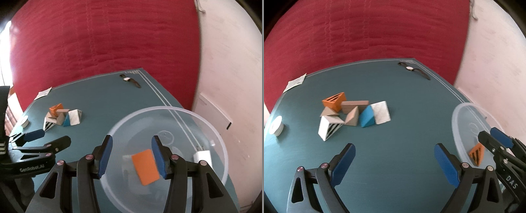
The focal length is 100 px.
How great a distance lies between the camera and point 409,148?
0.168 meters

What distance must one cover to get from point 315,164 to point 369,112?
0.478 ft

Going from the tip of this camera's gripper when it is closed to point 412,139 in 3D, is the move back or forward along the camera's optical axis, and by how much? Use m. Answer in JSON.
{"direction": "forward", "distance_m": 0.050}

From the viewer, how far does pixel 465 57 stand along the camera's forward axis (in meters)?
0.635

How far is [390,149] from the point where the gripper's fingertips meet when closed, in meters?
0.041

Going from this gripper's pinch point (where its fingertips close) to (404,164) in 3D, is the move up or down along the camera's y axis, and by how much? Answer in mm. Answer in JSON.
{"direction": "down", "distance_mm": 43}

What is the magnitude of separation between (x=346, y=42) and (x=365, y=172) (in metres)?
0.550

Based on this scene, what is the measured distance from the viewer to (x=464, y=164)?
0.066m

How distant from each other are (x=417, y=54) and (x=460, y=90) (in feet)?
1.855

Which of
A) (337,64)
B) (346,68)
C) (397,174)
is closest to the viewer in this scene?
(397,174)

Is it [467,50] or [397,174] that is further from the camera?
[467,50]

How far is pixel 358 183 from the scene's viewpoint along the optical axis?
11.8 cm

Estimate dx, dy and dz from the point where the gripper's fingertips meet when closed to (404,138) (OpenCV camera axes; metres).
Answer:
(0.016, 0.007, 0.051)

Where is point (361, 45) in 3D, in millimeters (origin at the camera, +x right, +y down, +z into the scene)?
(-178, -359, 409)

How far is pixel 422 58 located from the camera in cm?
56.5

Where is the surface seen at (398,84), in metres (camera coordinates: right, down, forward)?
(0.009, -0.098, 0.310)

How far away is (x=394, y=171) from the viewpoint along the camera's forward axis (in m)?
0.138

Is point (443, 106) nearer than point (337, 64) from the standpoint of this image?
Yes

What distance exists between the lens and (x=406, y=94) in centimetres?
27.7

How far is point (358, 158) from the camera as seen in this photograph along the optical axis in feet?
0.479

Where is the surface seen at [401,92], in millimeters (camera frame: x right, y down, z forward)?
(18, -62, 278)

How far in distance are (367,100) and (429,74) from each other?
0.959ft

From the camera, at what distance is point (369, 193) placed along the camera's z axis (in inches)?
4.32

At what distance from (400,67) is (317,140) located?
40.7 centimetres

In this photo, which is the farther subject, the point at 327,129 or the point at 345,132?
the point at 345,132

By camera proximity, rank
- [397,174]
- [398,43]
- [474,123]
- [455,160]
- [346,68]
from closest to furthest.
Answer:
1. [455,160]
2. [397,174]
3. [474,123]
4. [346,68]
5. [398,43]

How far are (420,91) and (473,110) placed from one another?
0.173 meters
